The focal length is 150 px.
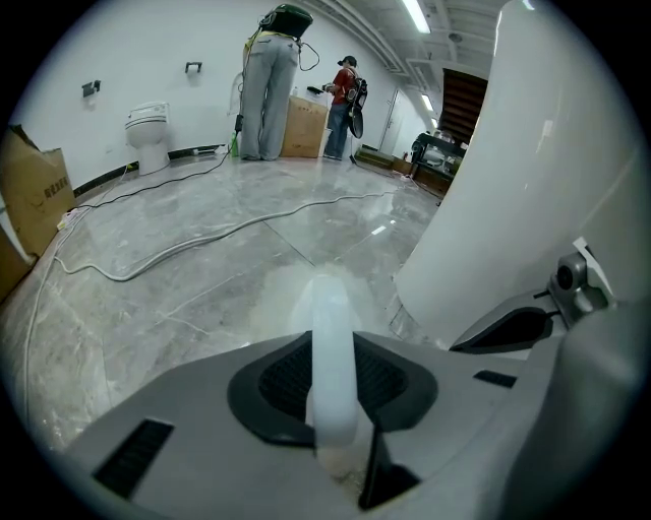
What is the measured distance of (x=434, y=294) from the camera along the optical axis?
20.9cm

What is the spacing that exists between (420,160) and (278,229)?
322.7 cm

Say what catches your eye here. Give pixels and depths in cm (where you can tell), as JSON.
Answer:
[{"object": "toilet", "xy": [151, 126]}, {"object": "cardboard box", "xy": [304, 124], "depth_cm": 130.9}]

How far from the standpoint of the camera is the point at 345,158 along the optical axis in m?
2.112

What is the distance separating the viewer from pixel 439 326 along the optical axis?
20.6cm

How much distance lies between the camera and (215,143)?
1.374 m

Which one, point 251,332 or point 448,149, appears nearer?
point 251,332

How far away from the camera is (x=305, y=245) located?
34.4 cm

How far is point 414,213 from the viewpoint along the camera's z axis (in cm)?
73.8

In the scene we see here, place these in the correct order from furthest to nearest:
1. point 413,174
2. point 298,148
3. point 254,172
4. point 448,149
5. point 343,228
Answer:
point 413,174 → point 448,149 → point 298,148 → point 254,172 → point 343,228

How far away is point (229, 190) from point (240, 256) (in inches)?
16.49

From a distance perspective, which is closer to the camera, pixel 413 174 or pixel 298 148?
pixel 298 148

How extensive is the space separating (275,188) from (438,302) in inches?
26.34

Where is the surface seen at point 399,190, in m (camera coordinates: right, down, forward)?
(0.609, -0.572, 1.149)

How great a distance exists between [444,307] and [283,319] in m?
0.243

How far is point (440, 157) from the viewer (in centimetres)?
242.6

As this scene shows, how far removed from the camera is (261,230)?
1.171 feet

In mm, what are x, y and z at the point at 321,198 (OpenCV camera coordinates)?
(-17, -244, 595)
